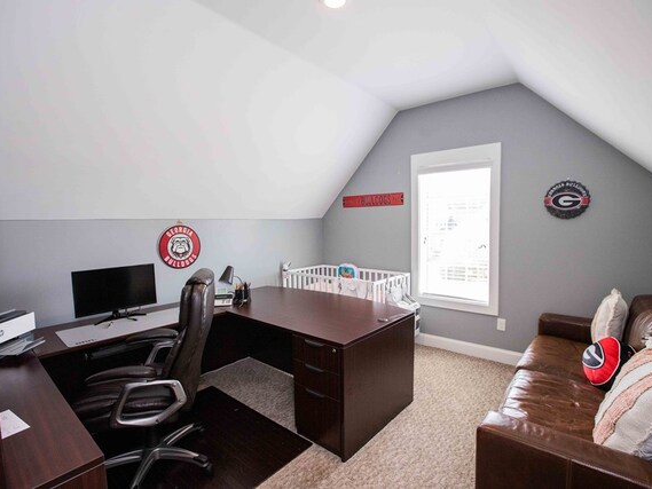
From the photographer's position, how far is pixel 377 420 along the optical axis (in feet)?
7.52

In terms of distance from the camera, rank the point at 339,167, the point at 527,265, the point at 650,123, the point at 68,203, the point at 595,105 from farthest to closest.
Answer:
the point at 339,167
the point at 527,265
the point at 68,203
the point at 595,105
the point at 650,123

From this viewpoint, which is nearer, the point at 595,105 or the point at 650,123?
the point at 650,123

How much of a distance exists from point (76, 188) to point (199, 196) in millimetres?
964

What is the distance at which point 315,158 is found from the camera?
3.73 m

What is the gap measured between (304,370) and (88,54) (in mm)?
2227

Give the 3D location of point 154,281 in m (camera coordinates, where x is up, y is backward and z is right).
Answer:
(-0.32, -2.90, -1.47)

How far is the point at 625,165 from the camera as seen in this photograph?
2716 millimetres

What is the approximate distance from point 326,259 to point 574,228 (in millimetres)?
2920

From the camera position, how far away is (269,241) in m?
4.12

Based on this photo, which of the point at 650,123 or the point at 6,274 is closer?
the point at 650,123

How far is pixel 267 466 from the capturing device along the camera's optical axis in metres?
2.03

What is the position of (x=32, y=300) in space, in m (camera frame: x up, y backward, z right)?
(-0.41, -2.46, -2.12)

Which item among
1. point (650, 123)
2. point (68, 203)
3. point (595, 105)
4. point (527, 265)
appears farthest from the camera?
point (527, 265)

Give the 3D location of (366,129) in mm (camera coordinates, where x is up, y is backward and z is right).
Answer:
(1308, -3859, 459)

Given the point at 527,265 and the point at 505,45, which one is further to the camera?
the point at 527,265

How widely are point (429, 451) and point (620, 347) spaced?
4.31ft

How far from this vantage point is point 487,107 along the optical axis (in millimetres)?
3334

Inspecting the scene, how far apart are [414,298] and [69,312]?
10.9 ft

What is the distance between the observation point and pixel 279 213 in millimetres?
4124

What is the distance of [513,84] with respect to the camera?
10.4 ft

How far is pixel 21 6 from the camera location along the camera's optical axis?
157 cm

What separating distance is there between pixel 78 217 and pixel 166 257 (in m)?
0.76
